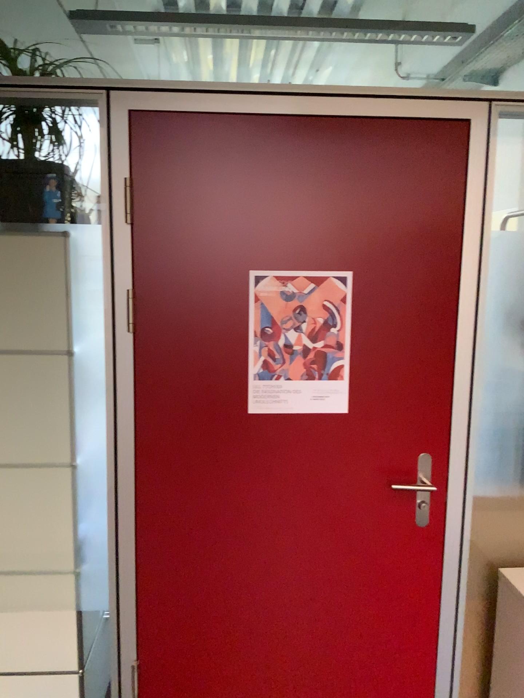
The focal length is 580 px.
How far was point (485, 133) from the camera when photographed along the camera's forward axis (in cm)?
165

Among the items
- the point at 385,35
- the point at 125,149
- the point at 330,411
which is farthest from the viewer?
the point at 385,35

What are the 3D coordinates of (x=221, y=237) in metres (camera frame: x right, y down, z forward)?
(-0.11, -0.29, 1.63)

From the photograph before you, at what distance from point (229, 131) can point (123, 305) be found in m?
0.57

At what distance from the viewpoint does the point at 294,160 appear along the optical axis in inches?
63.6

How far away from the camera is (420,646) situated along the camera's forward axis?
6.03 feet

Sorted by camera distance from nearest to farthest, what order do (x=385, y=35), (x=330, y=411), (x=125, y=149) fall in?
(x=125, y=149) → (x=330, y=411) → (x=385, y=35)

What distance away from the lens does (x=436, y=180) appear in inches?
65.3

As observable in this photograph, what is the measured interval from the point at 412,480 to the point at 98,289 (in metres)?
1.09

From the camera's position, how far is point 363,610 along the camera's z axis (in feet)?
5.94

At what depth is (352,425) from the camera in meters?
1.73

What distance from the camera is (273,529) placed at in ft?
5.76

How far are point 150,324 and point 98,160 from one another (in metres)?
0.47

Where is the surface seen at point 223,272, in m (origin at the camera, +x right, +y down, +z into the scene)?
(-0.11, -0.19, 1.64)

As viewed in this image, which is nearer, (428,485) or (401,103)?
(401,103)

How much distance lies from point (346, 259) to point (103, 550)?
1173mm

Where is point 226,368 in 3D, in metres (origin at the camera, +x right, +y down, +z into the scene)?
(-0.10, 0.08, 1.68)

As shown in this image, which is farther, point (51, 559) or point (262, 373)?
point (51, 559)

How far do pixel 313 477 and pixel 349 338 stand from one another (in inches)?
17.0

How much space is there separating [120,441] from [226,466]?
32 centimetres

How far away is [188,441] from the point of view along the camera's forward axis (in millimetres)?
1701

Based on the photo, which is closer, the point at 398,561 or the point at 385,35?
the point at 398,561

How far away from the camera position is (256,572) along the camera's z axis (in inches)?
69.7
